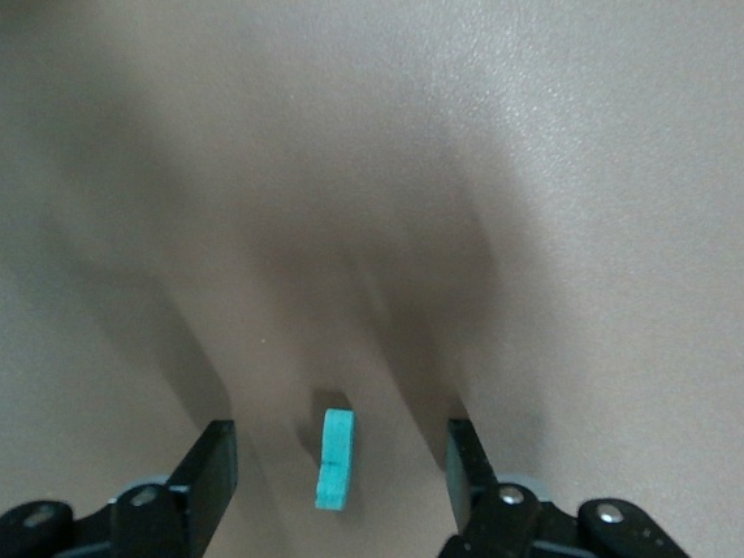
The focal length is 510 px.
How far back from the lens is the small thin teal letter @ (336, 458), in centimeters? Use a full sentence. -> The small thin teal letter @ (336, 458) has a depth from the camera of 14.6 centimeters.
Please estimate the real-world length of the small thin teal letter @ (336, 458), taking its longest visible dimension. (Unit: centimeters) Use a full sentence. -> Based on the photo, the length of the small thin teal letter @ (336, 458) is estimated at 2.9 centimeters.
